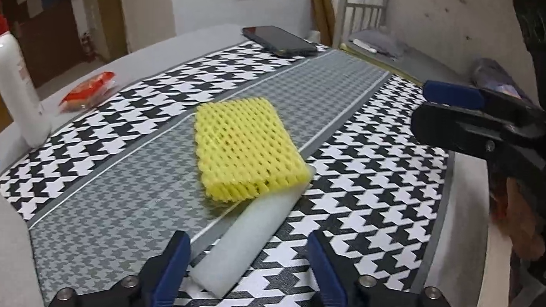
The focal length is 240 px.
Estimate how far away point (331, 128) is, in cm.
21.3
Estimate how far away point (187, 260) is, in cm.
11.0
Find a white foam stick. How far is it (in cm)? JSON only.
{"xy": [223, 267], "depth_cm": 11.6}
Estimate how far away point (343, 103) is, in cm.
24.4
